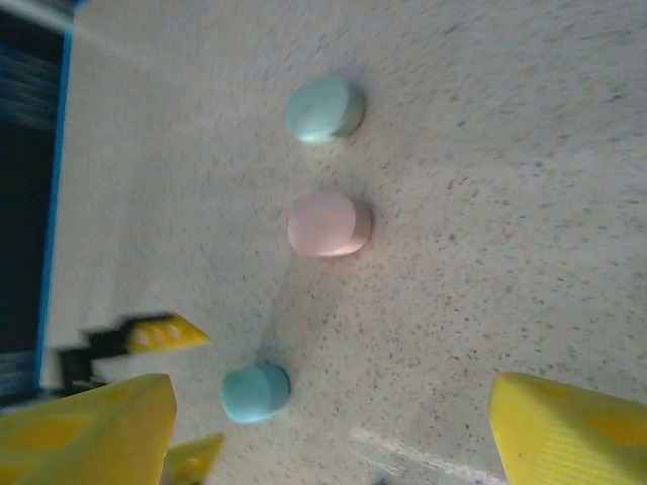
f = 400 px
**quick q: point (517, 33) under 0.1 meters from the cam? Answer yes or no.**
No

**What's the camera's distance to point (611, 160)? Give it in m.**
0.185 meters

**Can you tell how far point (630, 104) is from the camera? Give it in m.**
0.182 meters

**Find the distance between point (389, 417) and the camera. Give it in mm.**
248 millimeters

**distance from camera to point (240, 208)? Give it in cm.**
36.0 centimeters

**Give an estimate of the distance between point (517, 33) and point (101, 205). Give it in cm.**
55.2 centimeters

